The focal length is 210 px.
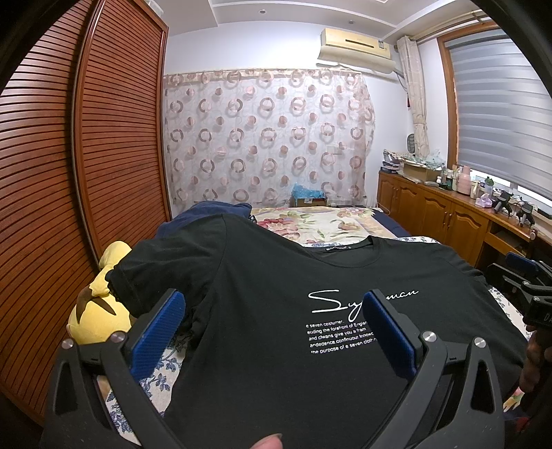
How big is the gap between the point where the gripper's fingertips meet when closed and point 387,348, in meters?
0.078

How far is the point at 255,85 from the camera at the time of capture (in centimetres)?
175.8

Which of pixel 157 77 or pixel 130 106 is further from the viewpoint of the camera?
pixel 157 77

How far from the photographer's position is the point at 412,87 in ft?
4.914

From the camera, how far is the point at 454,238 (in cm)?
112.2

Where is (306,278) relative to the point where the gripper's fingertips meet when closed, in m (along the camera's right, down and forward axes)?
(0.052, 0.044, 0.208)

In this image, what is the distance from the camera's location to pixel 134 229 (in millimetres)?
841

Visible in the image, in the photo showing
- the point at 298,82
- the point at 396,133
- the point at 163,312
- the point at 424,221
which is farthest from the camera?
the point at 396,133

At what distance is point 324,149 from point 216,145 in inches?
43.29

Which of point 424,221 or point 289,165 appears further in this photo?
point 289,165

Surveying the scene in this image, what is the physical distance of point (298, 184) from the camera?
85.72 inches

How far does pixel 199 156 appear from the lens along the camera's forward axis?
1985mm

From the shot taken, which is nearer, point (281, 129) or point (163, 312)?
point (163, 312)

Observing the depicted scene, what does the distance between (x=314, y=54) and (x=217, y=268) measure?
7.815ft

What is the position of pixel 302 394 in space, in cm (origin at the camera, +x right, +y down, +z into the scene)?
(2.8, 16.5, 16.4)

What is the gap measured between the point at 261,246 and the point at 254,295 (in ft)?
0.329

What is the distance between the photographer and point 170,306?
0.311 feet

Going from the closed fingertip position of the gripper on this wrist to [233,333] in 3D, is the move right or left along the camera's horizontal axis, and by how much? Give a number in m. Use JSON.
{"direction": "left", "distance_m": 0.047}

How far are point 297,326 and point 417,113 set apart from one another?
2.401 metres

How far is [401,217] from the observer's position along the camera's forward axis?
73.01 inches

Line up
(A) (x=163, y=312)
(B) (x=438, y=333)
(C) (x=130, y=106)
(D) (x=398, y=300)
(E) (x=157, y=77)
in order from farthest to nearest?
1. (E) (x=157, y=77)
2. (C) (x=130, y=106)
3. (D) (x=398, y=300)
4. (B) (x=438, y=333)
5. (A) (x=163, y=312)

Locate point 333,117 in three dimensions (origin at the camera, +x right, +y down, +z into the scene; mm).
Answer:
(608, -1156, 1912)

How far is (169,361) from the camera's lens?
0.196 m

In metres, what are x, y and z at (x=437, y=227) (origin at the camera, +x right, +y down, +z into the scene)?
(1.287, -0.020, 1.321)

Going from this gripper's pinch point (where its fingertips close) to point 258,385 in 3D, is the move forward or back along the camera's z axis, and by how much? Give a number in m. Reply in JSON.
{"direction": "forward", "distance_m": 0.044}

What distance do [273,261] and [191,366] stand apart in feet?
0.671

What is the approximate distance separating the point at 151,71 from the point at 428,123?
2.481 metres
